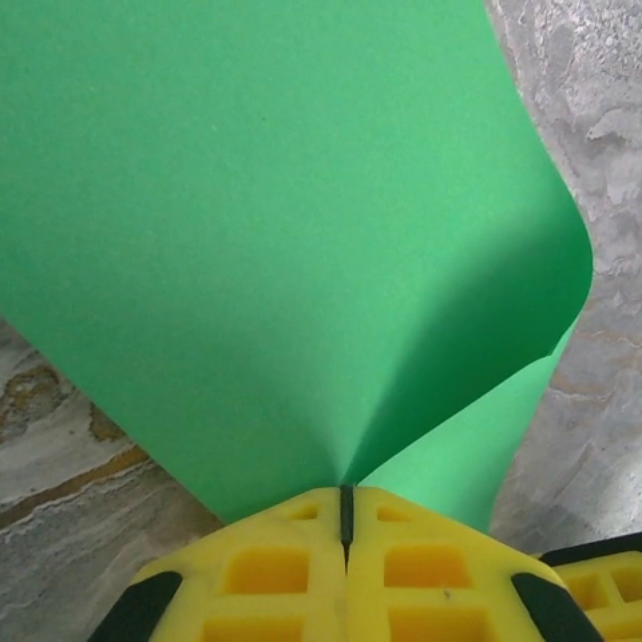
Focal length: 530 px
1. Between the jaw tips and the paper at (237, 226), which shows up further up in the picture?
the paper at (237, 226)
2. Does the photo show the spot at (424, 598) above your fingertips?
no
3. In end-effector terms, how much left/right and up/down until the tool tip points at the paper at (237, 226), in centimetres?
left by 1.8 centimetres, then up by 4.9 centimetres
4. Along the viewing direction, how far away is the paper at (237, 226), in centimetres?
8.5 centimetres
